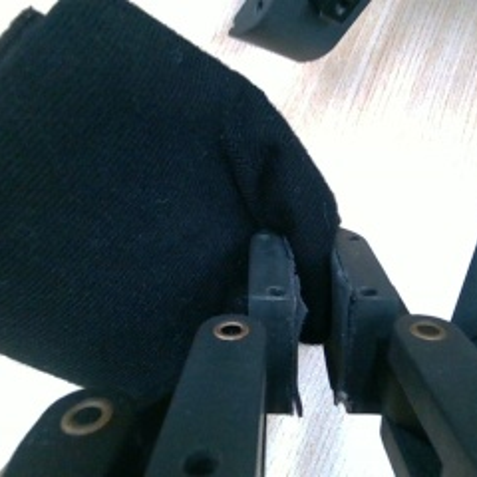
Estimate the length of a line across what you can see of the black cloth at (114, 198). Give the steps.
Physical span ≈ 6.6 cm
Endpoints: (40, 368), (184, 40)
Apparent span = √((184 − 40)² + (368 − 40)²) = 358 px
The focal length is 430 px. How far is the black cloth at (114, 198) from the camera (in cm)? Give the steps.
Distance from the camera = focal length × physical span / apparent span = 430 × 6.6 / 358 = 7.9 cm
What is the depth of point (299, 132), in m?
0.14
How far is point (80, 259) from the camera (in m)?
0.08
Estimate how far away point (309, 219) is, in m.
0.09
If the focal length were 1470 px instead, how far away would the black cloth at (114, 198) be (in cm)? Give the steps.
Distance from the camera = focal length × physical span / apparent span = 1470 × 6.6 / 358 = 27.1 cm
